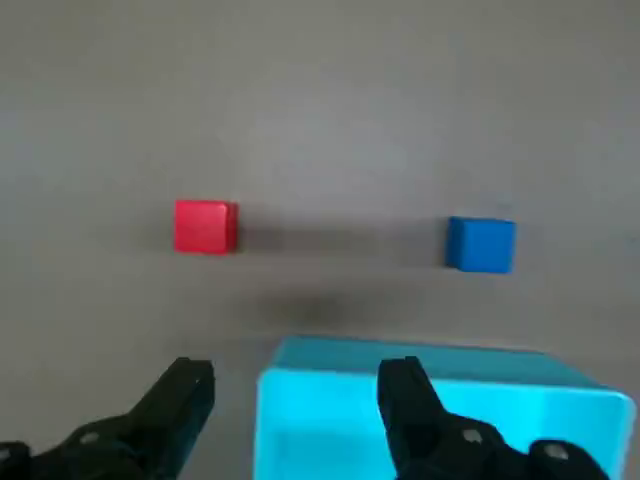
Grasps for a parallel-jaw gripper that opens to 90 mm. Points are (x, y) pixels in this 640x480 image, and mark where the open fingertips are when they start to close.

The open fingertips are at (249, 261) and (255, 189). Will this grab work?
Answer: No

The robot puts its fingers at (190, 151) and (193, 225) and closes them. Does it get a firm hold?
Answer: No

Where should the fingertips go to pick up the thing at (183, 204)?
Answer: [[200, 183], [217, 265]]

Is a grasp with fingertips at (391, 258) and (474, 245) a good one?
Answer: No

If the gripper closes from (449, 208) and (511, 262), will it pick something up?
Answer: Yes

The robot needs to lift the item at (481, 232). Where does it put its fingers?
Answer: [[466, 283], [486, 201]]

